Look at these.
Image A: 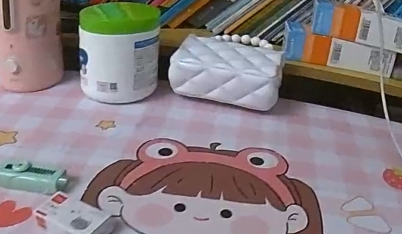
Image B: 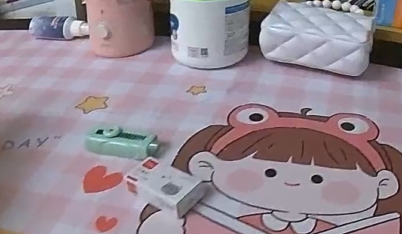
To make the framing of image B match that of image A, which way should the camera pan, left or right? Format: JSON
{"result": "right"}

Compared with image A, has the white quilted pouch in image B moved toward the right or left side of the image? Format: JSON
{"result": "right"}

